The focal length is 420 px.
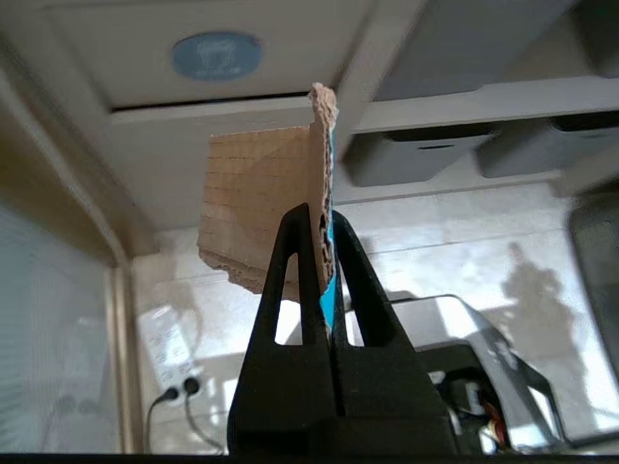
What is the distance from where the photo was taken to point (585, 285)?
1.220m

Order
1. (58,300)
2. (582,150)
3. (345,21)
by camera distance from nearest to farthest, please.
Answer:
(345,21) < (58,300) < (582,150)

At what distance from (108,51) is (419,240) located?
936mm

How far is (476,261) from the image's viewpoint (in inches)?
46.88

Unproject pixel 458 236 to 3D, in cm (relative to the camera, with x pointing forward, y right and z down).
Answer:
(120.1, 40.7, 1.4)

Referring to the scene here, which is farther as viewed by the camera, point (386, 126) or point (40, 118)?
point (386, 126)

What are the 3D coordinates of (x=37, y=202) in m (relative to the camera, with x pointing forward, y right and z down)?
(0.557, -0.379, -0.042)

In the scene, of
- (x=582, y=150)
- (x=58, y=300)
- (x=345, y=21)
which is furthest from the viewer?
(x=582, y=150)

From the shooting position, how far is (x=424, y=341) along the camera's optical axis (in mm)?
854

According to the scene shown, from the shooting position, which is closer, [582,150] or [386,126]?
[386,126]

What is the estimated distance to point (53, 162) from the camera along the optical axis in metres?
0.460

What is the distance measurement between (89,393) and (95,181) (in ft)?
1.268

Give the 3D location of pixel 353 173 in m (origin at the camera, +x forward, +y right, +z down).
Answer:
(1.109, 0.109, -0.153)

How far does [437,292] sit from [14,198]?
3.219 feet

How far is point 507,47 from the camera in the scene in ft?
2.116

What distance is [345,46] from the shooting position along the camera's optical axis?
0.493m

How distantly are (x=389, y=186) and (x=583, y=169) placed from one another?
516 millimetres

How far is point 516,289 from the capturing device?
1187 millimetres

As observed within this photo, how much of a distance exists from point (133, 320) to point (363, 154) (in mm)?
682

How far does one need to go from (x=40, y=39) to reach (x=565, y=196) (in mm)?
1324

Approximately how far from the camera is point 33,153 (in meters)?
0.477

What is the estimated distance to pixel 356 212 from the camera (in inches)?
46.21
